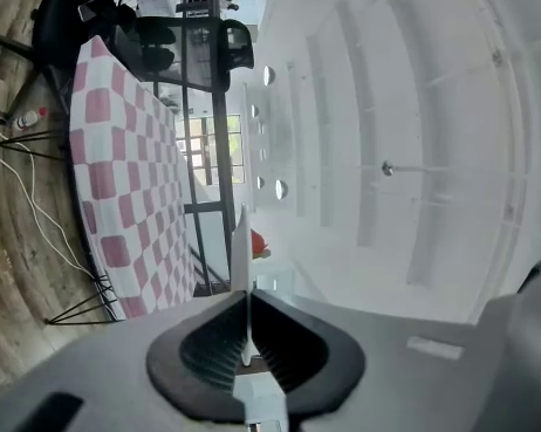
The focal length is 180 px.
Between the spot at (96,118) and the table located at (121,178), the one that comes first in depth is the spot at (96,118).
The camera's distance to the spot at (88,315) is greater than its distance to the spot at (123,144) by 15 inches.
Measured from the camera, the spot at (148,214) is 21 inches away.
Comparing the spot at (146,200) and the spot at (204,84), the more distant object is the spot at (204,84).
